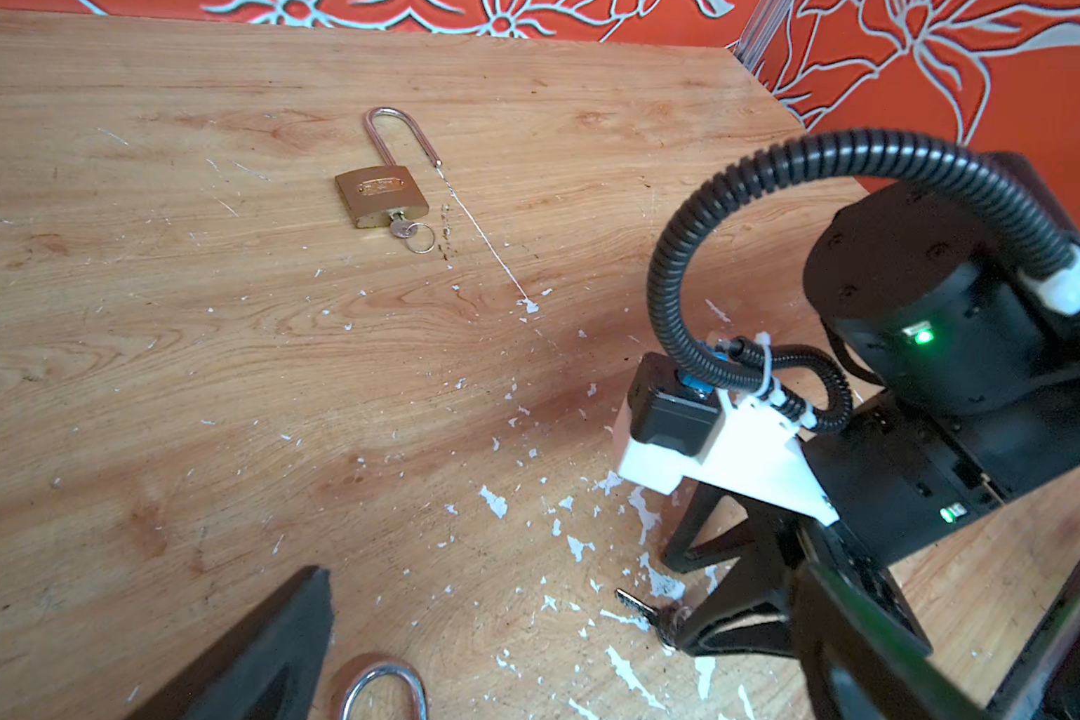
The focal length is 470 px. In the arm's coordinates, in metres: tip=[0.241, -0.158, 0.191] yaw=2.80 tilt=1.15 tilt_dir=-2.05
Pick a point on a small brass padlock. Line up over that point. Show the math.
Small brass padlock: pixel (389, 666)
Where the gripper would land: (450, 667)
Gap right in the picture ≈ -0.029 m
Gap up in the picture ≈ 0.000 m
Picture right, in the arm's axes = (cos(yaw), sin(yaw)) = (cos(2.80), sin(2.80)) = (-0.942, 0.335)
Picture up, in the arm's axes = (-sin(yaw), cos(yaw)) = (-0.335, -0.942)
Move = gap right × picture right + gap up × picture up = -0.029 × (-0.942, 0.335) + 0.000 × (-0.335, -0.942) = (0.027, -0.010) m
Target = tip + move = (0.241, -0.158) + (0.027, -0.010) = (0.268, -0.168) m
Distance to move = √(0.027² + (-0.010)²) = 0.029 m
Lined up to begin with (within 0.02 m)? 0.029 ≥ 0.02, so no
